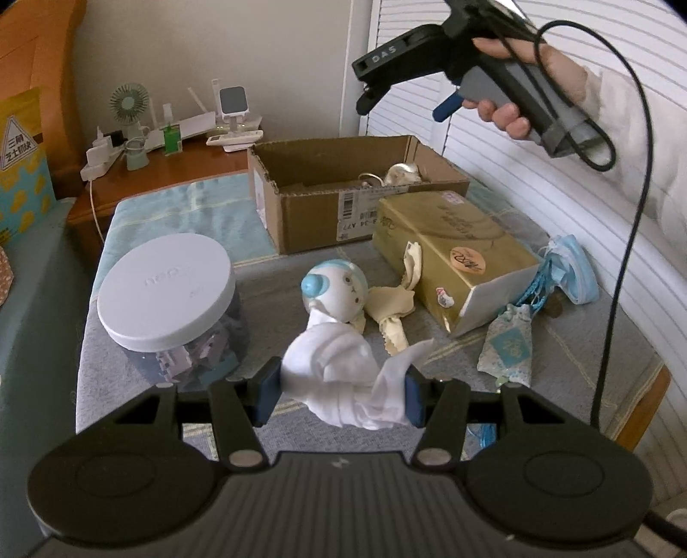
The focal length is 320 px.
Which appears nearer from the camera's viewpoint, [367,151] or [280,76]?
[367,151]

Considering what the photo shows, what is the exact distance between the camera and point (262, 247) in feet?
1.044

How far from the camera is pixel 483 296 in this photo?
0.221 metres

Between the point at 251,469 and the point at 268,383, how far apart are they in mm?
58

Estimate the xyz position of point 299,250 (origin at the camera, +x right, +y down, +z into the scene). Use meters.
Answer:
(-0.039, -0.036, 0.312)

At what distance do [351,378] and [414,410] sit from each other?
35 millimetres

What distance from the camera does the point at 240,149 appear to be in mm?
661

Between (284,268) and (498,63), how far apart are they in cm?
26.4

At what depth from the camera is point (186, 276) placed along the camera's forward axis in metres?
0.185

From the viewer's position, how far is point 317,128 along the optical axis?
3.161 ft

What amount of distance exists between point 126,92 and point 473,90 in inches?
27.59

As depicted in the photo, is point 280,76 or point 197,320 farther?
point 280,76

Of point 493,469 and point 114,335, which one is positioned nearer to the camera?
point 493,469

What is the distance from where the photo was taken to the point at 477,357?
0.236 meters

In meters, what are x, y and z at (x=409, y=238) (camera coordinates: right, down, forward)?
(0.059, -0.042, 0.263)

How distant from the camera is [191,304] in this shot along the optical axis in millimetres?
169

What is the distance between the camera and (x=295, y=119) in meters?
0.910

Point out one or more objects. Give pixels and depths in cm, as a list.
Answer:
- light white cloth [344, 382]: 13.1 cm
